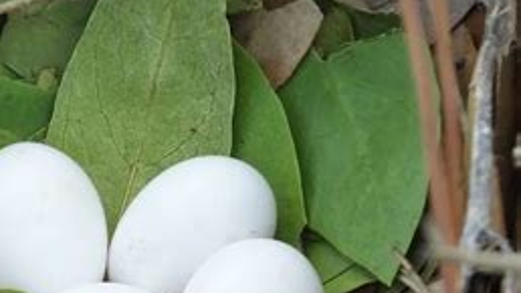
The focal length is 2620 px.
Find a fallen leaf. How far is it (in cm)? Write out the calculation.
Pixel: (358, 152)
Opposite edges: (348, 47), (382, 281)
Span in pixels = sqrt((382 - 348)**2 + (281 - 47)**2) = 236 px
Actual span ~ 4.4 cm
Distance = focal length * actual span / span in pixels = 2620 * 4.4 / 236 = 48.8 cm
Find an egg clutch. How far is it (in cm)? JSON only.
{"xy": [148, 283], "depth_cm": 48.1}
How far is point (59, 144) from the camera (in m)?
0.505
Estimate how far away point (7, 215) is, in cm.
48.1
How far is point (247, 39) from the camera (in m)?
0.506
